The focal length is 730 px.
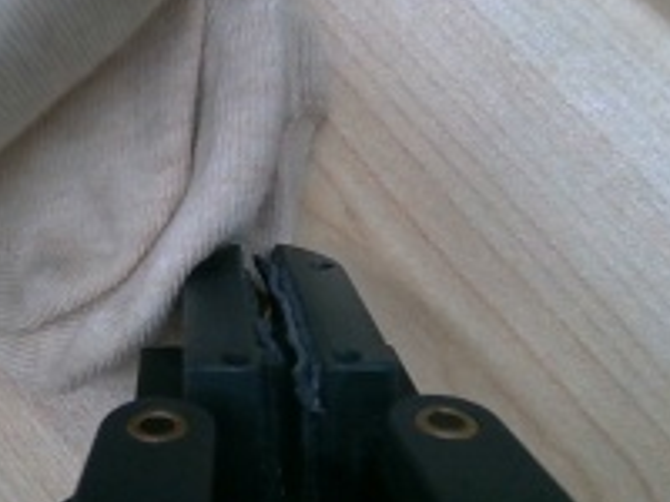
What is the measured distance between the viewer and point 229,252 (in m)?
0.091

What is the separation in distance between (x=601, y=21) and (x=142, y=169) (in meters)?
0.074

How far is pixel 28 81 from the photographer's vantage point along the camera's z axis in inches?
3.20

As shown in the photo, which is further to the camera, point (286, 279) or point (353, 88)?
point (353, 88)

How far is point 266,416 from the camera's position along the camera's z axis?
0.226 feet

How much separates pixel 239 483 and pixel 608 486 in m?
0.066

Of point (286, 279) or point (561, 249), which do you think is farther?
point (561, 249)

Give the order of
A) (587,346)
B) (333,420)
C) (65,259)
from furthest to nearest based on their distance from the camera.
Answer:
(587,346), (65,259), (333,420)

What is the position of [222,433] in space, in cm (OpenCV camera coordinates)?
(-1.0, 1.7, 6.7)

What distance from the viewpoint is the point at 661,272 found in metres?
0.116

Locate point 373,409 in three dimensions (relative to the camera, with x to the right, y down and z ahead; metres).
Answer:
(0.003, 0.014, 0.066)

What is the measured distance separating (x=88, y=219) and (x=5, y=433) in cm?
4.6

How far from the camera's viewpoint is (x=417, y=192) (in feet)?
0.387

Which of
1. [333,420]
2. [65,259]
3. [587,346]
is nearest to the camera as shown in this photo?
[333,420]

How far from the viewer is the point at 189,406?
63mm

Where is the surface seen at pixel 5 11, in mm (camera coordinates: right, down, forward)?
(-35, -26, 74)

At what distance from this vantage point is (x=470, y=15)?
4.78 inches

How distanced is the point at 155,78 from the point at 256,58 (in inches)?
0.53

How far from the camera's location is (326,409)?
6.5cm

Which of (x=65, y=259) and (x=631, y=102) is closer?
(x=65, y=259)

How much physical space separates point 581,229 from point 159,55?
0.220 ft

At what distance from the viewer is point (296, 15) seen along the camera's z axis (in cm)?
12.0

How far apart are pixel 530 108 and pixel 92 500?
92 millimetres
